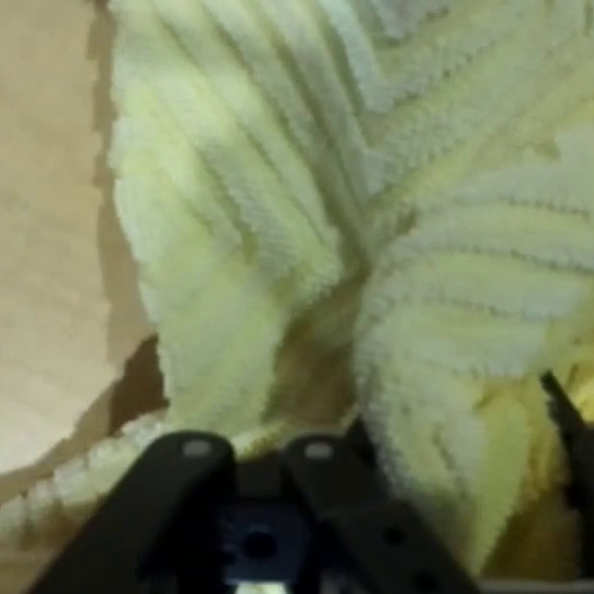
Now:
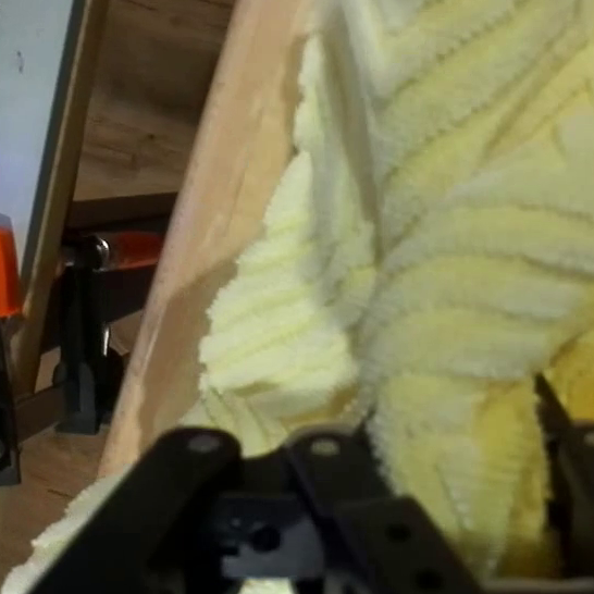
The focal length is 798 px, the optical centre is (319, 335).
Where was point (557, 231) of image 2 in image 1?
moved
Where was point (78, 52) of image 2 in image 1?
out of view
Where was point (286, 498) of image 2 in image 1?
on the gripper
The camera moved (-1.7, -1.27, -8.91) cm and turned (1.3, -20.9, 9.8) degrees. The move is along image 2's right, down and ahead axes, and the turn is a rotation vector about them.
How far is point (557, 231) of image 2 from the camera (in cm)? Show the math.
In image 1: it moved, so can't triangulate
Estimated depth ≈ 13.2 cm
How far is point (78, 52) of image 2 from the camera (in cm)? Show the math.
In image 1: out of view, so can't triangulate
Estimated depth ≈ 31.5 cm
